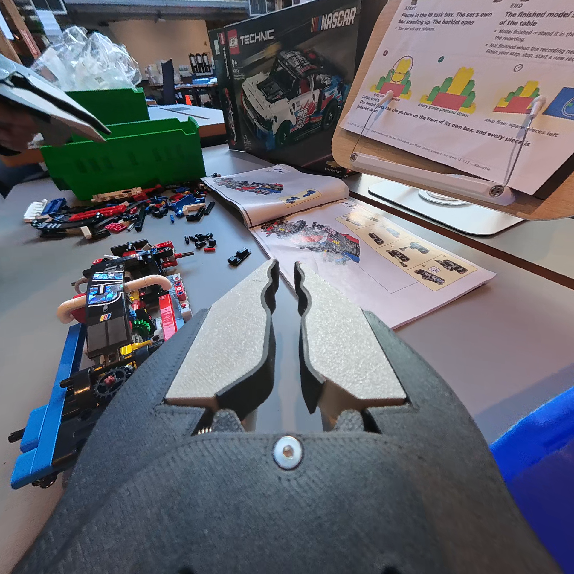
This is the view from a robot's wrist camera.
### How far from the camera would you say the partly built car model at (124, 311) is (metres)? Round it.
0.16

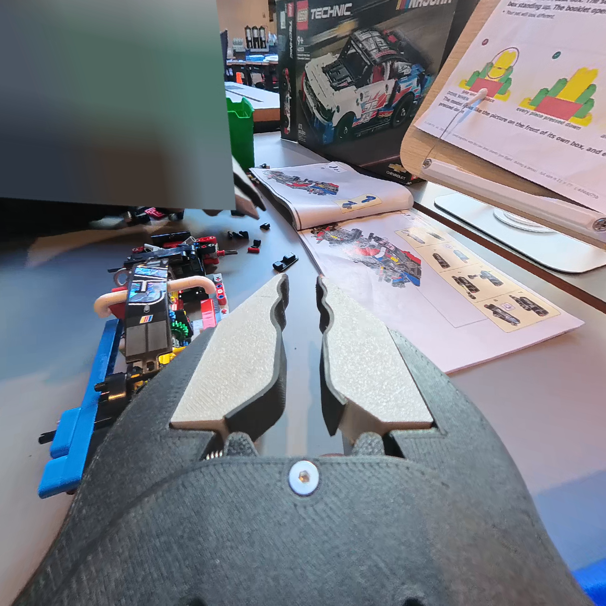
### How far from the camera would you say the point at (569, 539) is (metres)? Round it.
0.13

